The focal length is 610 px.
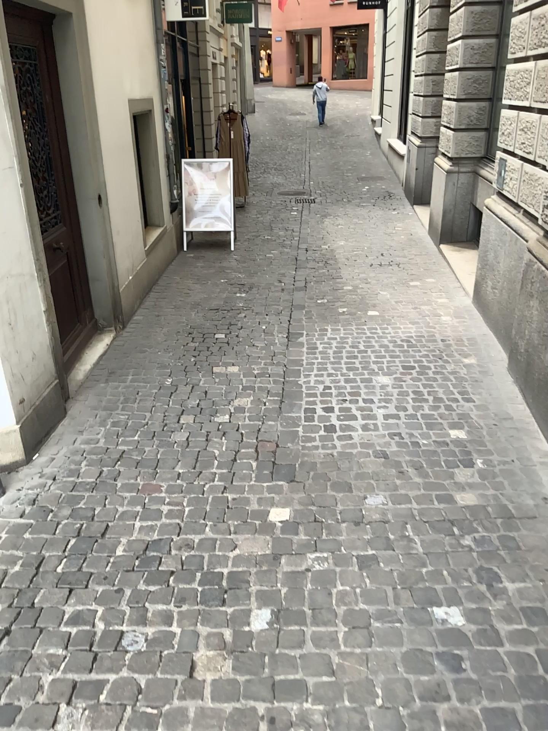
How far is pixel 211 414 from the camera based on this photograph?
367 cm

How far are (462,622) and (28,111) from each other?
3.52 metres

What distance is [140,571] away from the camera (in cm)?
238

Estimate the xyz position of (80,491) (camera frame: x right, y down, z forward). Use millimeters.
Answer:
(-917, 635, 2889)

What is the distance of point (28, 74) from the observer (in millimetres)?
3510

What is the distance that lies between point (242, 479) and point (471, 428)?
1361mm

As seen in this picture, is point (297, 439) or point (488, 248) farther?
point (488, 248)

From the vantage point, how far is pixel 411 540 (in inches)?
99.9

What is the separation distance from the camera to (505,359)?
14.3 ft

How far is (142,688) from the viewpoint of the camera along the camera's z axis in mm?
1865

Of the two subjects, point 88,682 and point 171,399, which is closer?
point 88,682

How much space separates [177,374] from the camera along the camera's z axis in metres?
4.21

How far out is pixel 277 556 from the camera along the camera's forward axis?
2.46 m

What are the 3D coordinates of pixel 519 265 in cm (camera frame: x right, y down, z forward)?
(172, -64, 423)

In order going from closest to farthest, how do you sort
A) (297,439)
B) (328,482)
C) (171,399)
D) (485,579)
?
1. (485,579)
2. (328,482)
3. (297,439)
4. (171,399)

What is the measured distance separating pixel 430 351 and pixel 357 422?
1.27 metres

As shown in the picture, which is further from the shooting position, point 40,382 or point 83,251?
point 83,251

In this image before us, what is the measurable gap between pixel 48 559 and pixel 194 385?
1.76 meters

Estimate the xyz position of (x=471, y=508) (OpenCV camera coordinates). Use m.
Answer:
(0.89, 0.68, 2.74)

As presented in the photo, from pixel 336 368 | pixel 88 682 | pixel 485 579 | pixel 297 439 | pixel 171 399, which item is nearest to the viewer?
pixel 88 682

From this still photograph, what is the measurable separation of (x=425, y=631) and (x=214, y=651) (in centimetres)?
72

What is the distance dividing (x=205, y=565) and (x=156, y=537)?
29 centimetres

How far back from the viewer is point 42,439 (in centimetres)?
324
